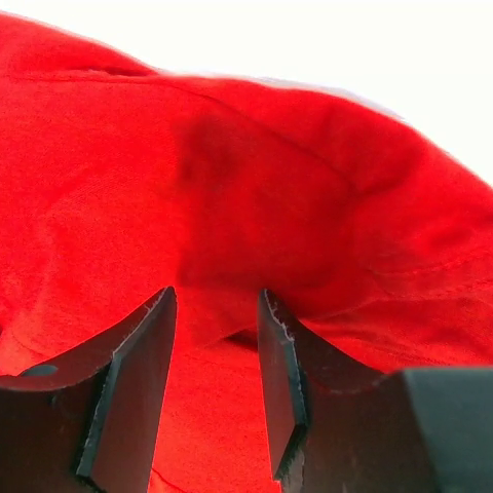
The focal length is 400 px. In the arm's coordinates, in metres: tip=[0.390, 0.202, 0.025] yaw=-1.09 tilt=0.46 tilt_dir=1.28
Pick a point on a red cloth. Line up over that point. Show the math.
Red cloth: at (80, 180)
Where the gripper would land: (215, 297)
Offset right in the picture ≈ -0.048 m
Offset up in the picture ≈ 0.041 m
Picture right, in the arm's axes = (cos(yaw), sin(yaw)) = (cos(-1.09), sin(-1.09)) = (0.462, -0.887)
Picture up, in the arm's axes = (-sin(yaw), cos(yaw)) = (0.887, 0.462)
Move = offset right · picture right + offset up · picture up = -0.048 · (0.462, -0.887) + 0.041 · (0.887, 0.462) = (0.014, 0.062) m
Goal = tip + move = (0.390, 0.202) + (0.014, 0.062) = (0.404, 0.264) m
Length of the move = √(0.014² + 0.062²) = 0.064 m
Already lined up (within 0.02 m)? 0.064 ≥ 0.02, so no
